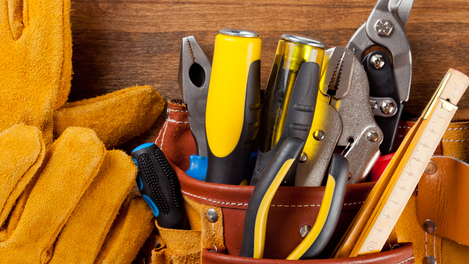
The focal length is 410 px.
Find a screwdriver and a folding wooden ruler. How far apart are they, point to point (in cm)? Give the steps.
Screwdriver: pixel (233, 105), depth ≈ 21.3 cm
Folding wooden ruler: pixel (403, 172), depth ≈ 21.2 cm
Difference across the image ≈ 9.4 cm
Depth difference = 21.3 − 21.2 = 0.1 cm
Distance = √(difference across the image² + depth difference²) = √(9.4² + 0.1²) = 9.4 cm
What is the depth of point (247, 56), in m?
0.205
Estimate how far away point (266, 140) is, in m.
0.222
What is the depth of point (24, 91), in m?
0.235
